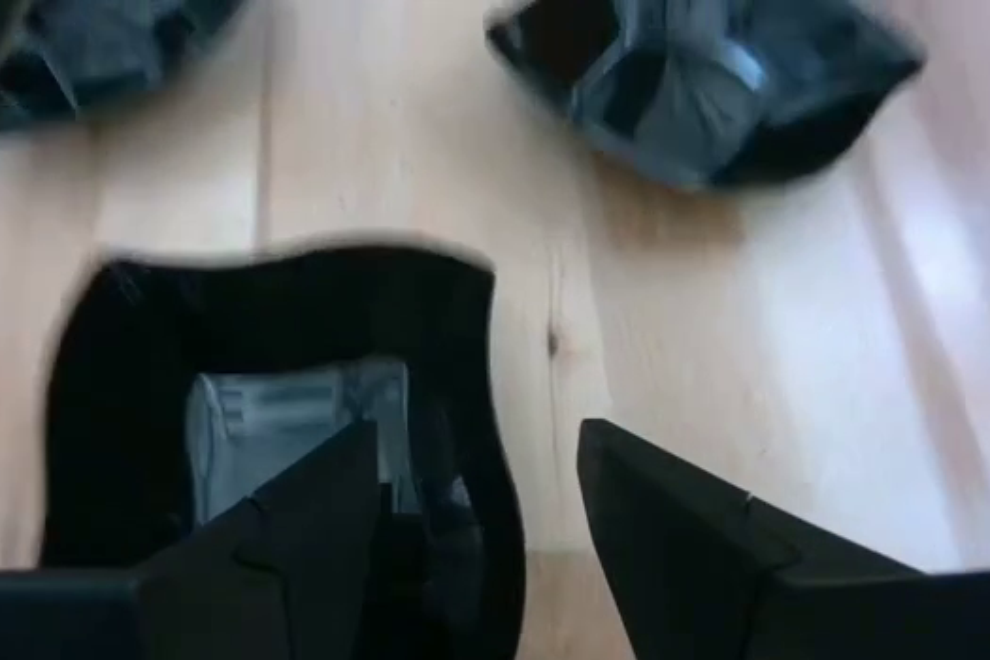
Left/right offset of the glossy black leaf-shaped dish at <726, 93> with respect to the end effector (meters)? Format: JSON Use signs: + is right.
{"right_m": 0.066}
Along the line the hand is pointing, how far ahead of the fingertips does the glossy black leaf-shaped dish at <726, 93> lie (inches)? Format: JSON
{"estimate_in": 2.8}
